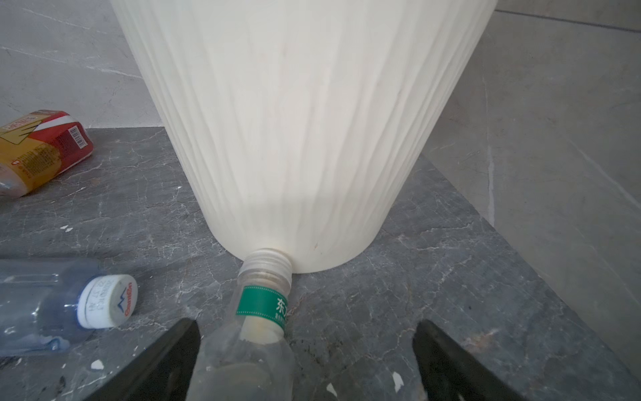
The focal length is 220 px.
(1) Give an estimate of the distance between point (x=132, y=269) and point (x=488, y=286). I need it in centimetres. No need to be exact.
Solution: Best guess: 33 centimetres.
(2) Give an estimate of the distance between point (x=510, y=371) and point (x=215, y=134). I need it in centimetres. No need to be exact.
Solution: Best guess: 26 centimetres.
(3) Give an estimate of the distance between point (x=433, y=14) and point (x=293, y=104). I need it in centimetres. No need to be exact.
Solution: Best guess: 6 centimetres.
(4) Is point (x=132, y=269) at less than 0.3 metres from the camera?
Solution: Yep.
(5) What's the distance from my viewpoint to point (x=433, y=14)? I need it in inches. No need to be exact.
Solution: Maybe 3 inches.
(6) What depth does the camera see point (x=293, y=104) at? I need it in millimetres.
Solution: Roughly 101 millimetres.
